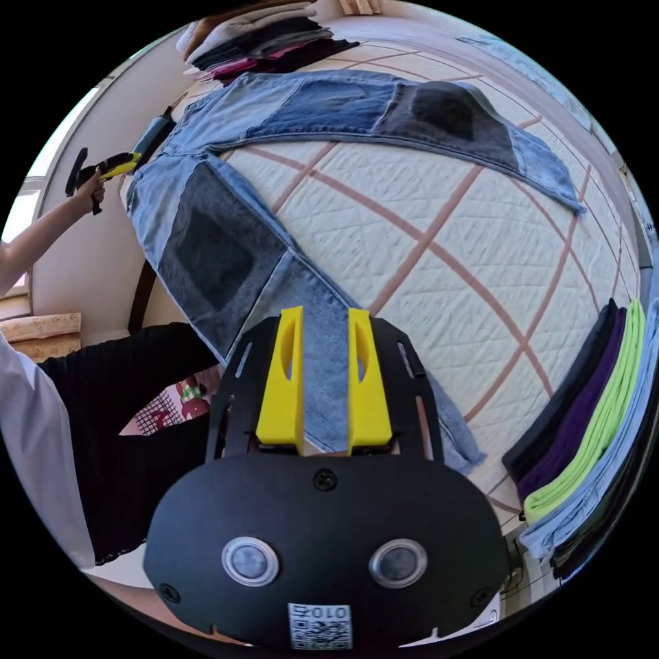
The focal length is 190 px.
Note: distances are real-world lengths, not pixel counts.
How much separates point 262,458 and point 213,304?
33.6 centimetres

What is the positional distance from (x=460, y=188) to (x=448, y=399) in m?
0.31

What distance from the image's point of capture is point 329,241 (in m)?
0.26

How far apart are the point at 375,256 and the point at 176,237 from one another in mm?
418

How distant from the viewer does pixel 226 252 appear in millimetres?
280

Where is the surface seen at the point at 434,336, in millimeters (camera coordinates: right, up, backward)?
(144, 2, -239)

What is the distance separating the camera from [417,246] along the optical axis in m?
0.23

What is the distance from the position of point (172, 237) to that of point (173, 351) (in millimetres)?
325

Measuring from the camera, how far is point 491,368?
0.22m

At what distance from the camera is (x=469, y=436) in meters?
0.23

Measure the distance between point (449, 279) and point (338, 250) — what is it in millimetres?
160

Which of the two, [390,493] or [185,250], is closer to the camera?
[390,493]

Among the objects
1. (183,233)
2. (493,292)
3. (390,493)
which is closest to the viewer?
(390,493)

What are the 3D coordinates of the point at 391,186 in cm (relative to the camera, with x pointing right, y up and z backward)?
(9.1, 22.0, -22.2)

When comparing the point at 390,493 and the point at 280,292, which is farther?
the point at 280,292

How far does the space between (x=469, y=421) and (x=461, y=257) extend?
24.4 centimetres

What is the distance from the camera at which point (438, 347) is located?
23.9 cm

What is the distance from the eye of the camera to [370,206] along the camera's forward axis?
0.23m

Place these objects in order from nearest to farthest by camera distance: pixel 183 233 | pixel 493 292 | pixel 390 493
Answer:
pixel 390 493 → pixel 493 292 → pixel 183 233

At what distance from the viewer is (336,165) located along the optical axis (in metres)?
0.23

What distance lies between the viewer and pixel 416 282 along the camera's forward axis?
9.31 inches

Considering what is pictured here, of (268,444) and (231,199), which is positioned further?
(231,199)

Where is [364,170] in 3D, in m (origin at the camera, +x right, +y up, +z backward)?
(0.055, 0.254, -0.226)
